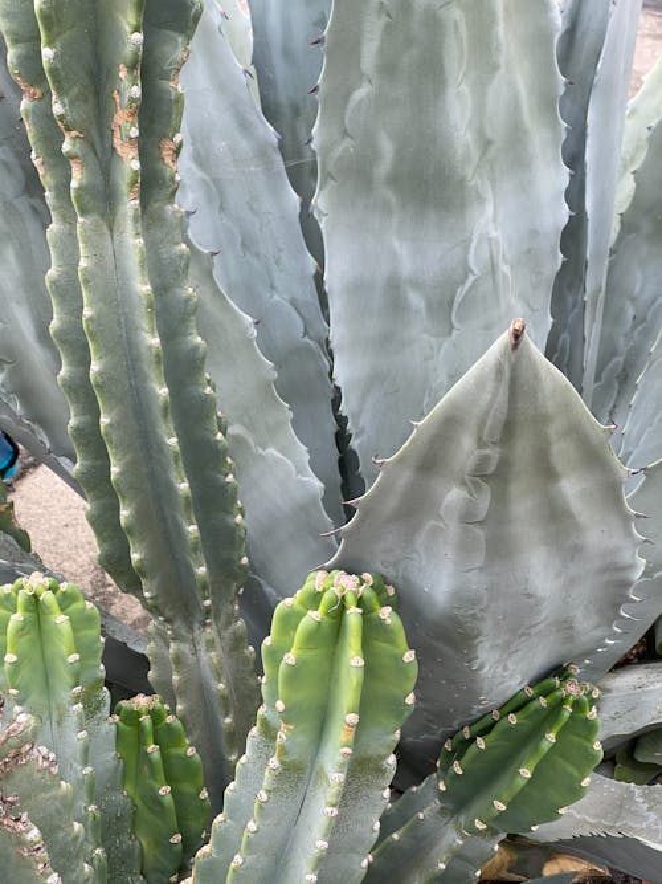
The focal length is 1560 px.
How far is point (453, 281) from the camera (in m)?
1.179
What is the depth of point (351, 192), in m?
1.149
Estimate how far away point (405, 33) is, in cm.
109.8
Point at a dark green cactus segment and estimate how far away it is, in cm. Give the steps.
Position in the image: (523, 758)
Opposite edges: (453, 814), (596, 697)
Size in the image = √((596 - 453)² + (814 - 697)²) = 185 px
Real size ≈ 12.6 cm
Depth = focal length × real size / size in the image = 1560 × 12.6 / 185 = 106.2 cm
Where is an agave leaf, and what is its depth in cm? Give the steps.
Position in the image: (499, 536)
Opposite edges: (428, 762), (519, 321)
Size in the image = √((519 - 428)² + (762 - 321)²) = 450 px
Real size ≈ 29.4 cm
Depth = focal length × real size / size in the image = 1560 × 29.4 / 450 = 101.9 cm
